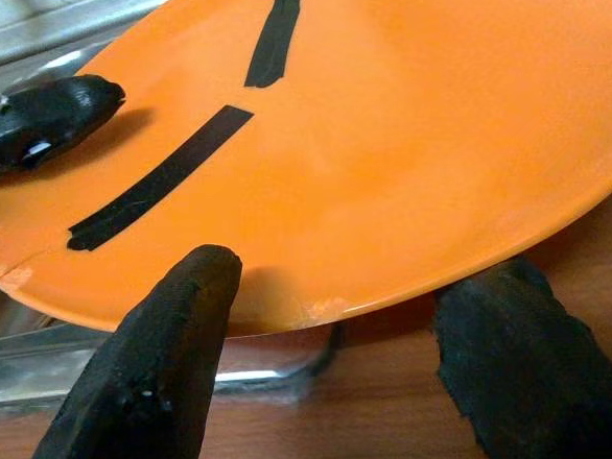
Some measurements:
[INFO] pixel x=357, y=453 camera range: 106 millimetres
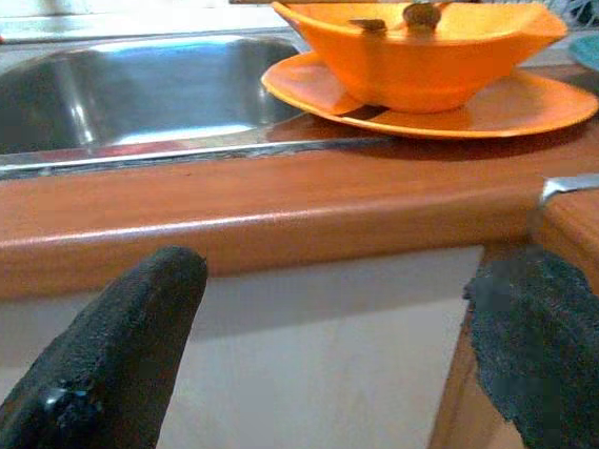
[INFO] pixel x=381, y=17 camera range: 337 millimetres
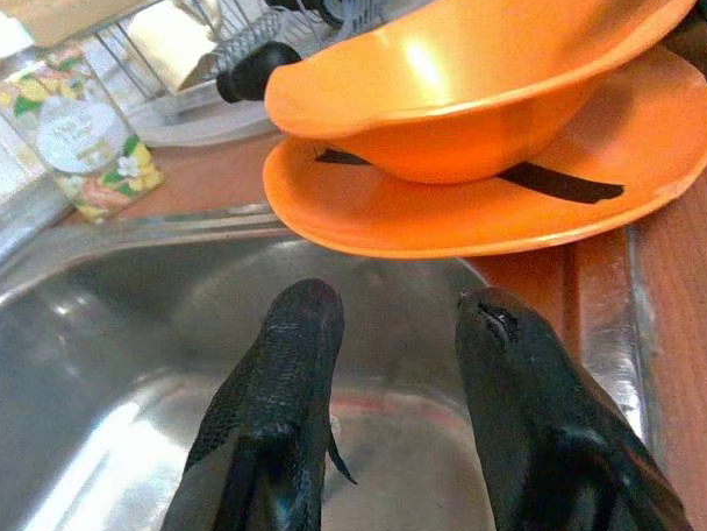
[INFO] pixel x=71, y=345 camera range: 365 millimetres
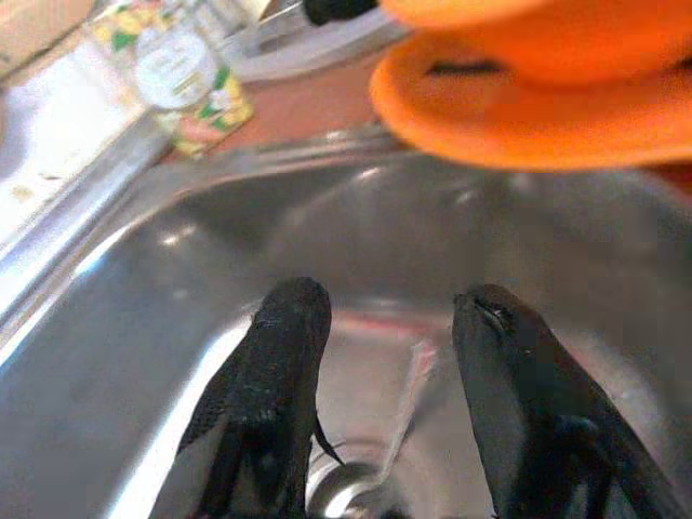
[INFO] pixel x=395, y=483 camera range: 290 millimetres
